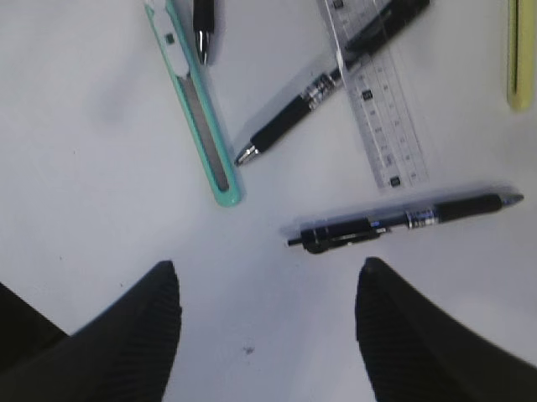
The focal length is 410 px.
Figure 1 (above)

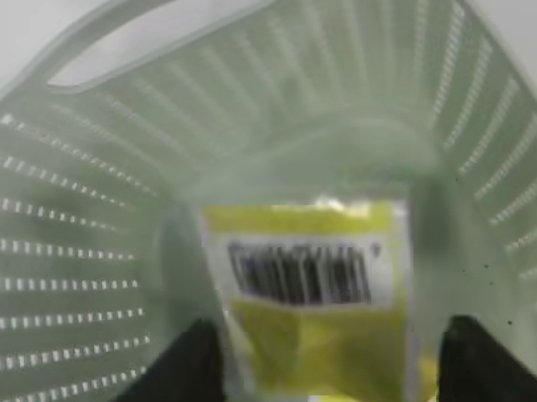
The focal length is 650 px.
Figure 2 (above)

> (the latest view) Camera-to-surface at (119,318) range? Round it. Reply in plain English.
Approximately 9in.
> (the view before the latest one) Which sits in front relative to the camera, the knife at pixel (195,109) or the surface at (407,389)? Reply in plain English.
The surface at (407,389) is nearer the lens.
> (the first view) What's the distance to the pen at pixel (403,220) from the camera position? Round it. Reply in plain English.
Its depth is about 10in.
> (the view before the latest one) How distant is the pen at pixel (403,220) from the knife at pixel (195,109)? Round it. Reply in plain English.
It's about 6in.
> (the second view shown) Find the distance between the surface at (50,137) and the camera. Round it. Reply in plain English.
8in or so.
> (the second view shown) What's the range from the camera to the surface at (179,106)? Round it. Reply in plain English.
Looks like 8in.
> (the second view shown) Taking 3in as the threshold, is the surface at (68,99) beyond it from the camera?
yep
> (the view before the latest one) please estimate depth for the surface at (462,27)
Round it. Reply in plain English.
Its depth is about 9in.
